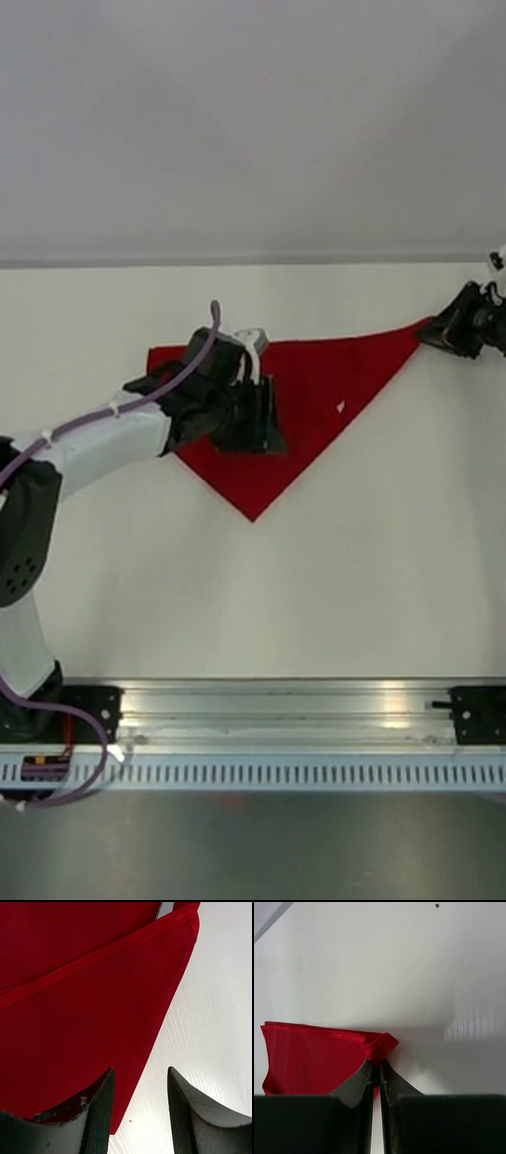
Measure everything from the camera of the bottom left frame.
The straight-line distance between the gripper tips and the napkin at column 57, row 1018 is 8.0 cm.
